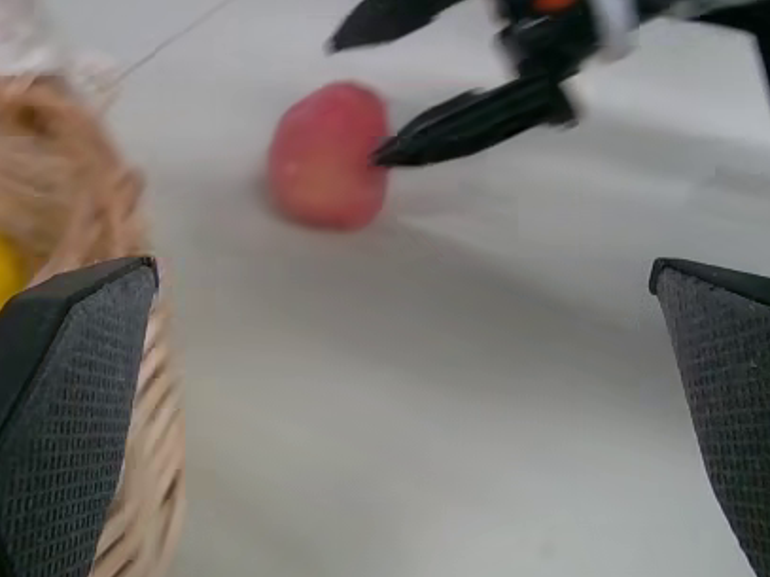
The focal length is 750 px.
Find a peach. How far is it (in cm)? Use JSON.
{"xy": [326, 184], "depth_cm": 32.3}
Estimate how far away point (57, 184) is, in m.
0.20
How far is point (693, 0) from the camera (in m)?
0.29
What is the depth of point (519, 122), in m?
0.29
